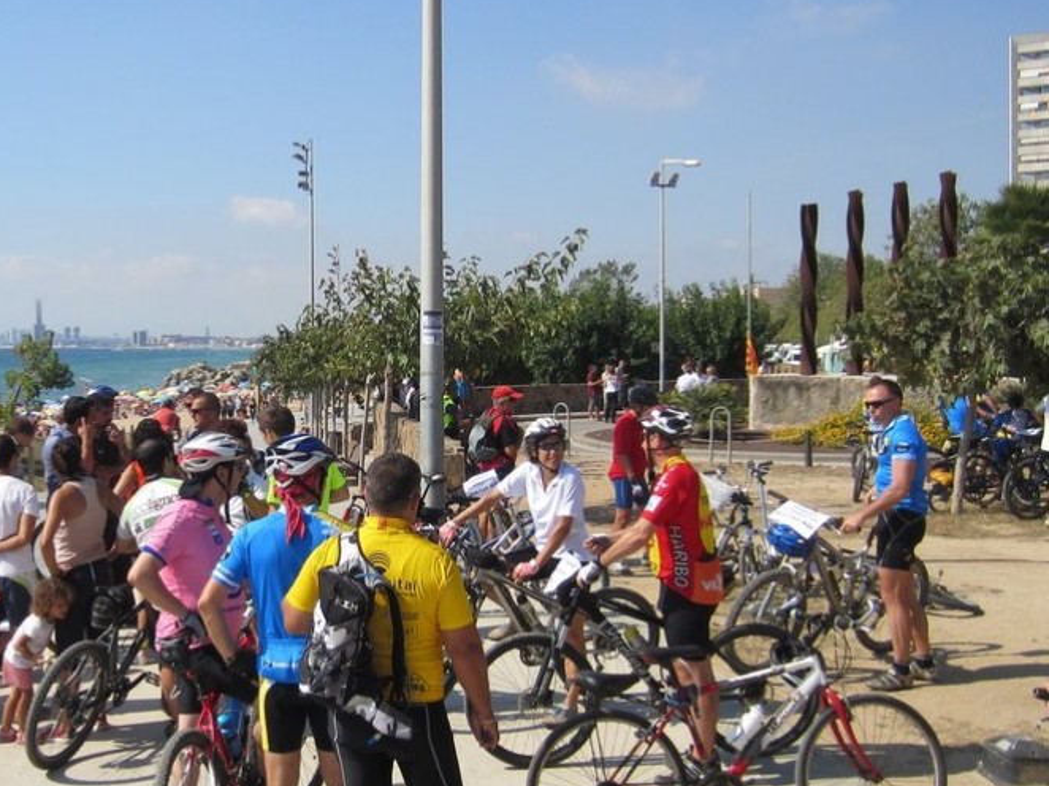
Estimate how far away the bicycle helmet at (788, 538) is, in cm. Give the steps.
Edge pixels: (767, 531), (811, 551)
Actual span ≈ 30.7 cm
Span in pixels = √((811 - 767)² + (551 - 531)²) = 48 px
Focal length ≈ 1200 px
Depth = focal length · actual span / span in pixels = 1200 · 30.7 / 48 = 767.5 cm
